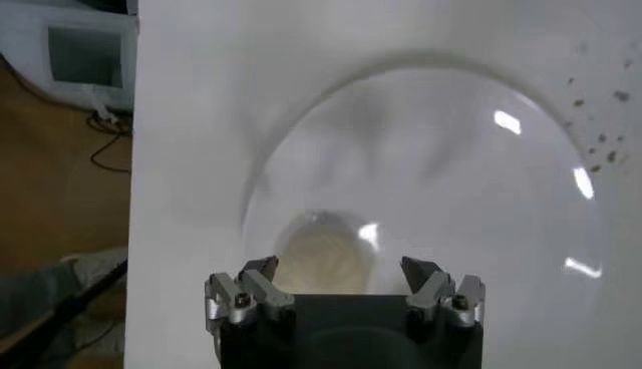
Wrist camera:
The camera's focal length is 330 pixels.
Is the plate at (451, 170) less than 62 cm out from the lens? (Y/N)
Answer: Y.
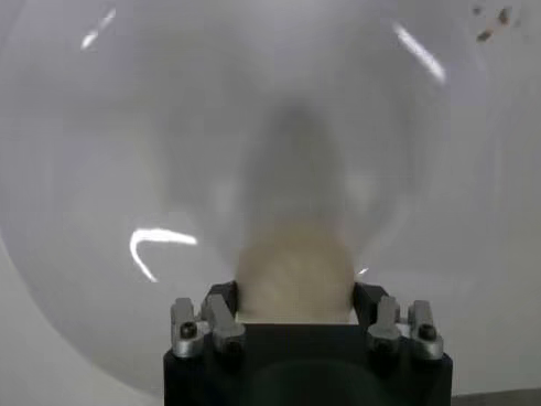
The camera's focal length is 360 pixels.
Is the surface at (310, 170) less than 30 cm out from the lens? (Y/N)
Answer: Y.
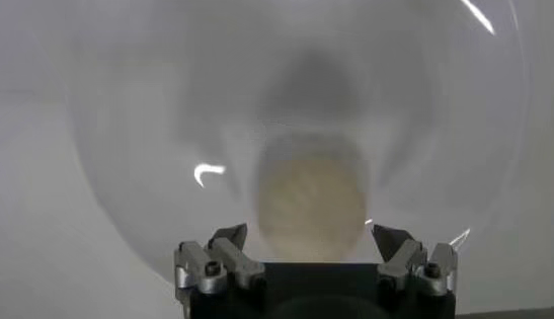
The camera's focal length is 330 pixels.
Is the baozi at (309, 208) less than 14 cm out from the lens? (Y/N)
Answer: N.
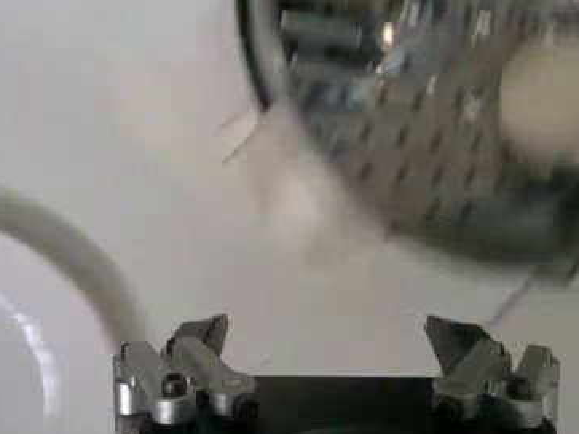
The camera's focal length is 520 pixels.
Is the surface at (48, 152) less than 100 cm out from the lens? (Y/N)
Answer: Y.
